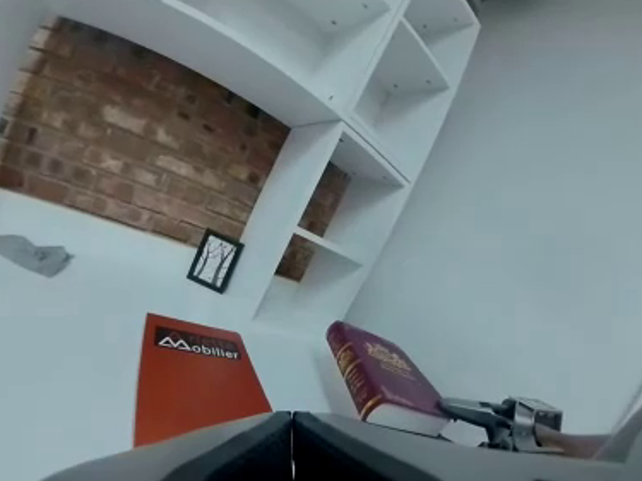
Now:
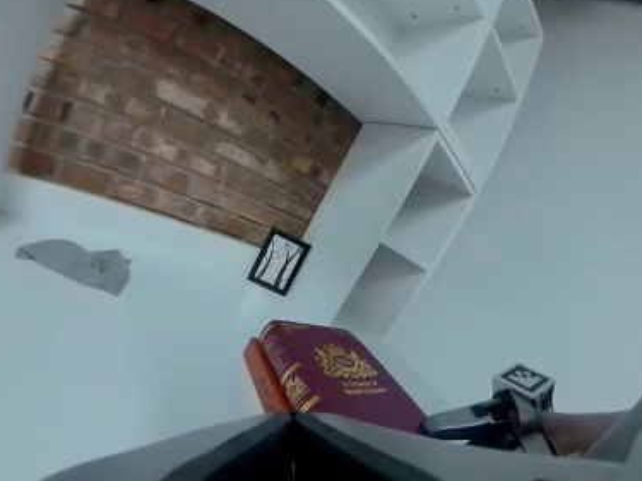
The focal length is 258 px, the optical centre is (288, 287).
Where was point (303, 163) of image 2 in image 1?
[240, 170]
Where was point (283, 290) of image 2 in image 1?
[220, 287]
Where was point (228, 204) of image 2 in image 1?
[170, 210]
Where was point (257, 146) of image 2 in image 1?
[193, 157]
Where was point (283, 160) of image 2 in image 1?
[219, 168]
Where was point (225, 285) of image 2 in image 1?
[160, 281]
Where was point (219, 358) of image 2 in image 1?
[119, 330]
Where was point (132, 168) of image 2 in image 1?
[85, 181]
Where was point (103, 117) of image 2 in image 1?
[61, 139]
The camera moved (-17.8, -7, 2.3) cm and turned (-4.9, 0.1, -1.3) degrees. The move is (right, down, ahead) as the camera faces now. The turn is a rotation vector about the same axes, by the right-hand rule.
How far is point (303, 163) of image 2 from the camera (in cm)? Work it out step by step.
Match in image 1: (240, 170)
Lens distortion: too large to triangulate
Depth ≈ 67.1 cm
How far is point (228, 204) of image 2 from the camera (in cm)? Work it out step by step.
Match in image 1: (170, 210)
Lens distortion: too large to triangulate
Depth ≈ 64.2 cm
